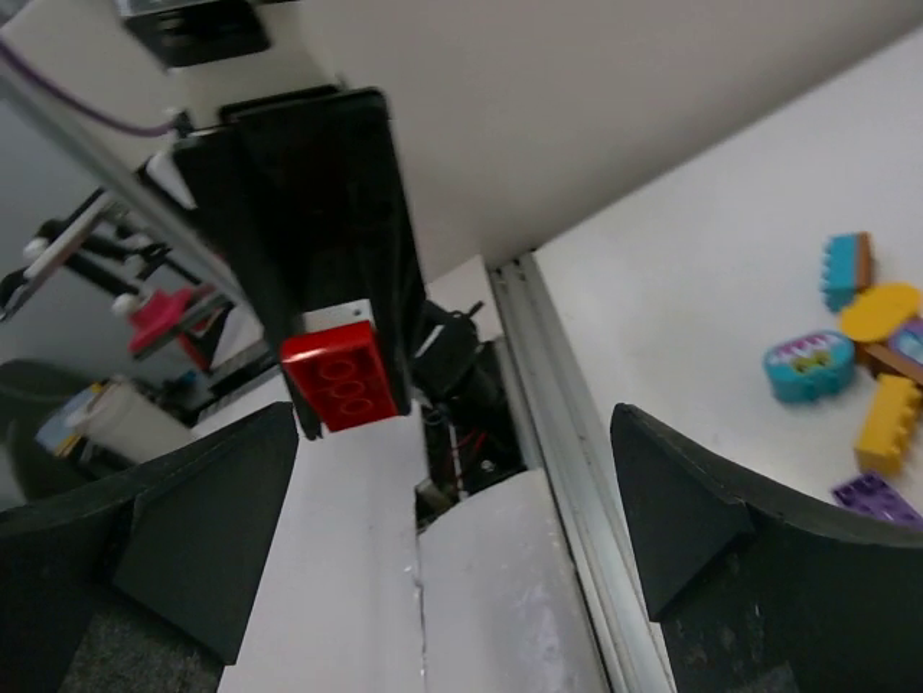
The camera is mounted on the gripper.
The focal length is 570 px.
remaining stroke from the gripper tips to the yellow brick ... 10.9 centimetres
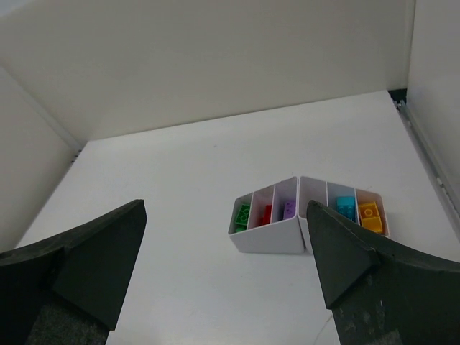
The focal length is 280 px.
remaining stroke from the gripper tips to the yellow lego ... 16.8 centimetres
